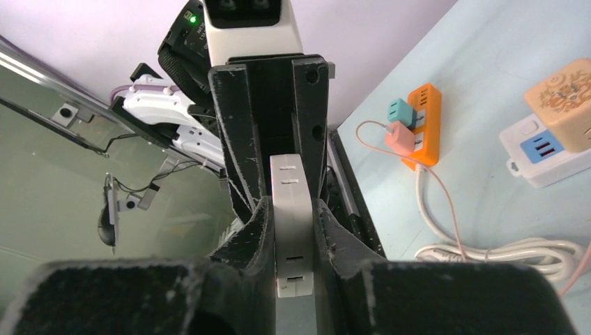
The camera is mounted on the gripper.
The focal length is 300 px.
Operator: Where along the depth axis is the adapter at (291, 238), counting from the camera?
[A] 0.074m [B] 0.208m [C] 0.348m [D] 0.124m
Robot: [D] 0.124m
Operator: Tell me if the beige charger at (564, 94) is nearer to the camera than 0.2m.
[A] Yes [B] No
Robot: [B] No
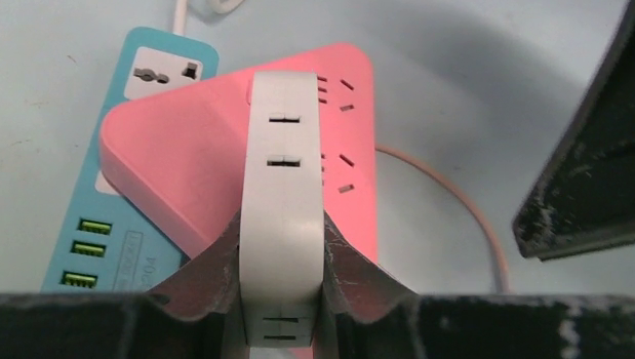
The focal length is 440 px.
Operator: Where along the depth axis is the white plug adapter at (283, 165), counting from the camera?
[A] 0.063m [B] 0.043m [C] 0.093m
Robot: [C] 0.093m
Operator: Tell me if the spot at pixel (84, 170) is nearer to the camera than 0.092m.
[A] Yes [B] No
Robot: [B] No
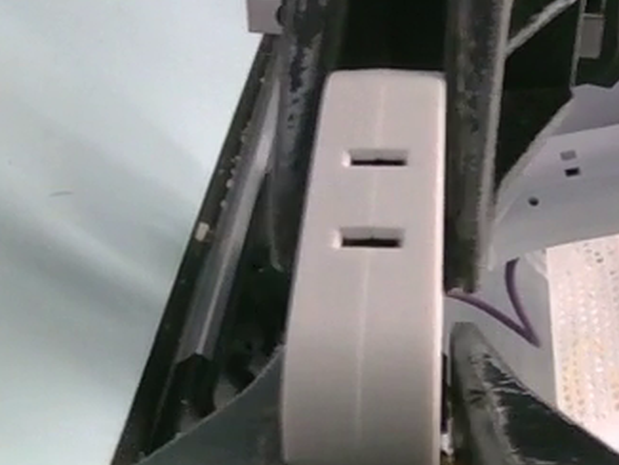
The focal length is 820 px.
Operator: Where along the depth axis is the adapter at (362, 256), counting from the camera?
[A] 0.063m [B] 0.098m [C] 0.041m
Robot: [B] 0.098m
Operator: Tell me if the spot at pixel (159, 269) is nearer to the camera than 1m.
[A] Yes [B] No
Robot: [A] Yes
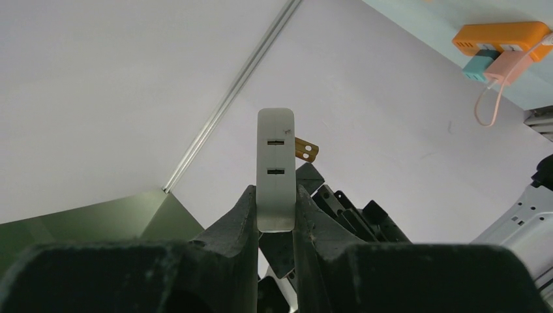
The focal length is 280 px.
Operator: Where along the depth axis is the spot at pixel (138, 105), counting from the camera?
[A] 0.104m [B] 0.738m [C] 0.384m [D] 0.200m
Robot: [B] 0.738m
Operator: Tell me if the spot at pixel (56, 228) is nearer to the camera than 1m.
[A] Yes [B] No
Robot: [B] No
